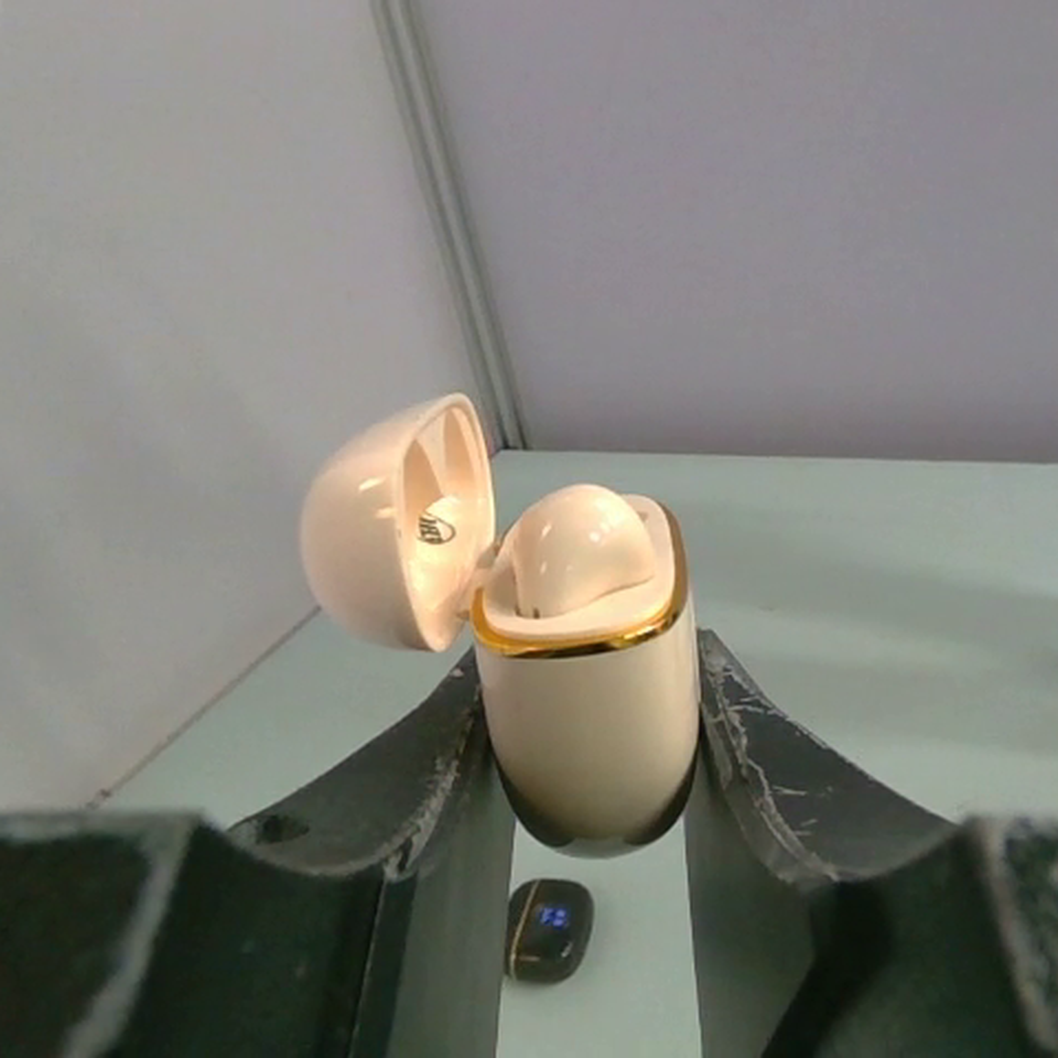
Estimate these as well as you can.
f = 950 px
> How far does the cream-white earbud seen at x=580, y=552 lie from the point of view of this shot? Tell me briefly.
The cream-white earbud seen at x=580, y=552 sits 3.7 inches from the camera.
> What does the cream-white earbud seen at x=580, y=552 measure across? Tell me briefly.
Side to side, the width of the cream-white earbud seen at x=580, y=552 is about 0.6 inches.
